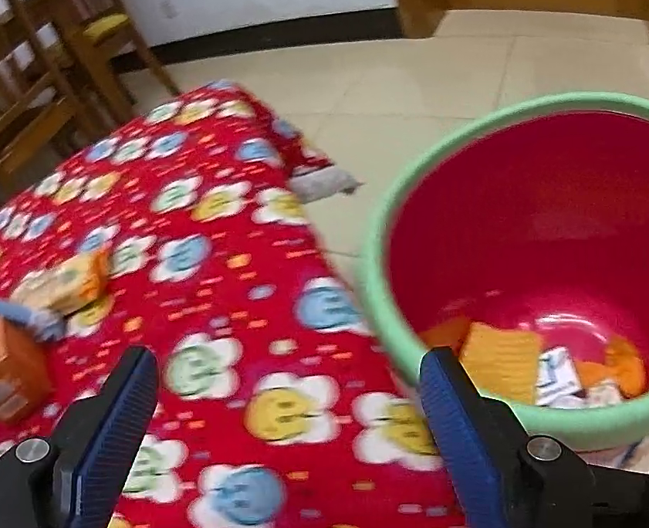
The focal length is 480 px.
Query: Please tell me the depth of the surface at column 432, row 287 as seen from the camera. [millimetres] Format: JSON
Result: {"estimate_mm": 378}
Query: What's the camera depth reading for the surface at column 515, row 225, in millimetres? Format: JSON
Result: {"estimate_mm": 386}
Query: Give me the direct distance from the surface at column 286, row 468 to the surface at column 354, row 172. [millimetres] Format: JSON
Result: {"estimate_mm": 1072}
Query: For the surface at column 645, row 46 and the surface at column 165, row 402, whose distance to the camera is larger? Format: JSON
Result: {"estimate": "surface at column 645, row 46"}
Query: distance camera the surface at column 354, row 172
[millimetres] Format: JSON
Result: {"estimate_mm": 1200}
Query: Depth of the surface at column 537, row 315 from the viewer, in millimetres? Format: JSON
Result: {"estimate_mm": 456}
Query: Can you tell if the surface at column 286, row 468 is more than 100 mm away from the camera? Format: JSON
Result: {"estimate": true}
